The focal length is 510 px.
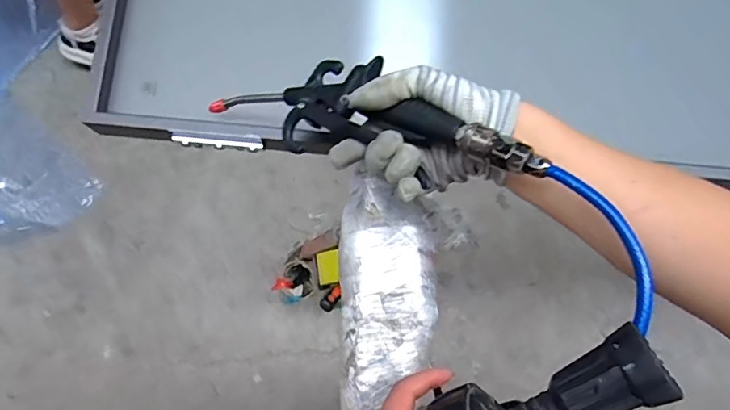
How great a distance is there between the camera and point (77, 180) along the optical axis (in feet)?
4.592

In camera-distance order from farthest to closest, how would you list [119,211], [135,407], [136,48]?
[119,211] → [135,407] → [136,48]

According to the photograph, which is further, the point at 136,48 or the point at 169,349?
the point at 169,349

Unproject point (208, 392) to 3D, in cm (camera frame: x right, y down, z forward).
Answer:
(-38.9, 46.8, 128.2)

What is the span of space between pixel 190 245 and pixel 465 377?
79.3 cm

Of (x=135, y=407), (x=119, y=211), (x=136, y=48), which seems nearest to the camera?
(x=136, y=48)

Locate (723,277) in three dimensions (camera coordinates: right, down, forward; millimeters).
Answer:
(205, 41, 294)

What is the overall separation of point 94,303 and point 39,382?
221mm

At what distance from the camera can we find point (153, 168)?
1407 mm

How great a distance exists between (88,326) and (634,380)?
1.361m

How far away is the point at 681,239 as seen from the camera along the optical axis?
30.8 cm

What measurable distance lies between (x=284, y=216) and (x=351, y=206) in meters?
0.880

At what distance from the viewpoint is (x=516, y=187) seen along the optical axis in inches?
15.06

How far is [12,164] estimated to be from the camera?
4.623 ft

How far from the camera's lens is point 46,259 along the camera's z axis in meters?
1.338

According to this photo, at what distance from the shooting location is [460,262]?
136.2 cm

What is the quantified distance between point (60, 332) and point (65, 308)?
0.059 m

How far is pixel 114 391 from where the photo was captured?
4.048ft

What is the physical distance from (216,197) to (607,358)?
1235 mm

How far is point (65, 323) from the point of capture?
1316 millimetres

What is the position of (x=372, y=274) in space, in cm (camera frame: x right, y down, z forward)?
(0.8, 6.9, 51.4)

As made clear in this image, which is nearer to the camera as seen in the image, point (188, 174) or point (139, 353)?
point (139, 353)
